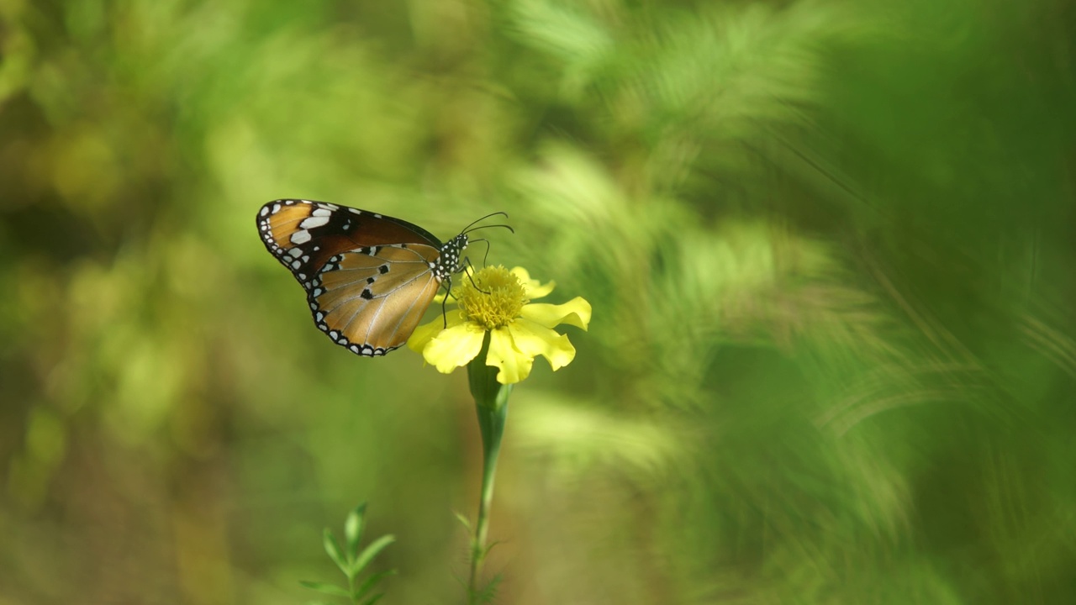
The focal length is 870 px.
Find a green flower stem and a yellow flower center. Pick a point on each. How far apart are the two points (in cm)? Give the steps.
Green flower stem: at (491, 450), depth ≈ 15.1 cm
Yellow flower center: at (492, 297), depth ≈ 17.6 cm
Gap across the image ≈ 2.7 cm
Depth gap = 17.6 - 15.1 = 2.5 cm
Straight-line distance = √(gap across the image² + depth gap²) = √(2.7² + 2.5²) = 3.7 cm
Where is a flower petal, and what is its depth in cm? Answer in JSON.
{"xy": [560, 313], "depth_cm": 17.1}
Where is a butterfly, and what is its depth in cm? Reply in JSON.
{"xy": [361, 268], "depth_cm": 19.4}
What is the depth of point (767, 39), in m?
0.245
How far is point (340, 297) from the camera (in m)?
0.191
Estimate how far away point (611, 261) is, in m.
0.260
